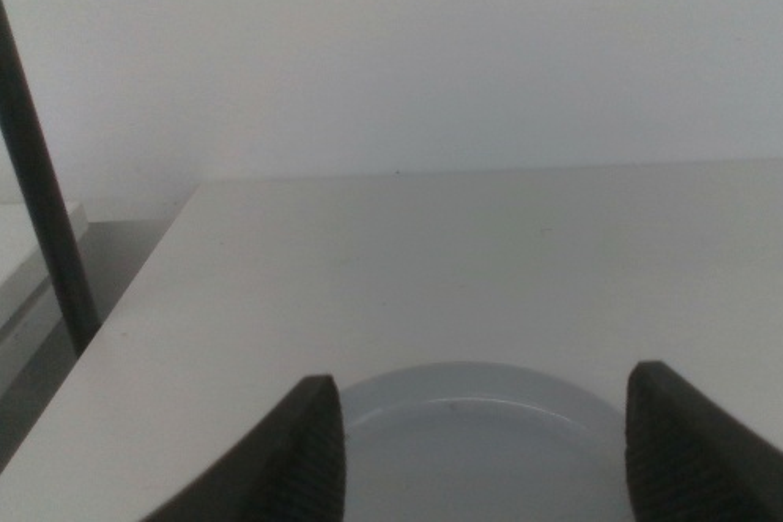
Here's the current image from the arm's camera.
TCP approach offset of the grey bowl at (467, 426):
20.0 centimeters
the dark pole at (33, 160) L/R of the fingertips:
left
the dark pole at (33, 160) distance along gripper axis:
28.8 centimeters
